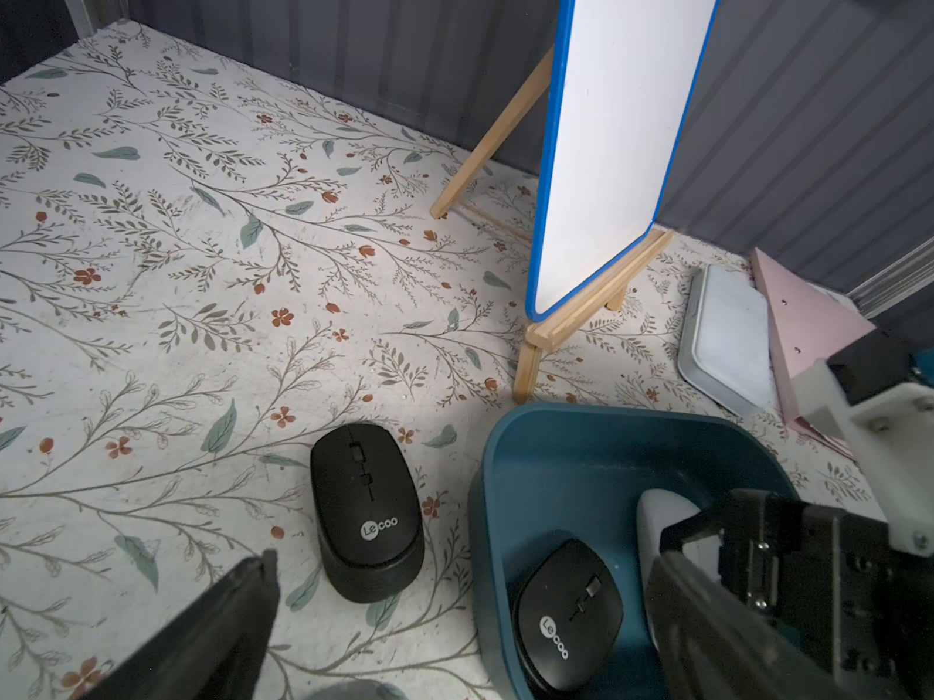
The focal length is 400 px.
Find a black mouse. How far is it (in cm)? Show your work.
Location: (365, 511)
Opposite edges: (316, 519), (419, 504)
Size in the image = sqrt((419 - 316)^2 + (519 - 504)^2) = 104 px
Real size ≈ 5.8 cm
Depth = focal length * real size / size in the image = 400 * 5.8 / 104 = 22.3 cm
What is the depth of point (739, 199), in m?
0.59
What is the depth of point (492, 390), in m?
0.33
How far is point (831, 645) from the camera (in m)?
0.14
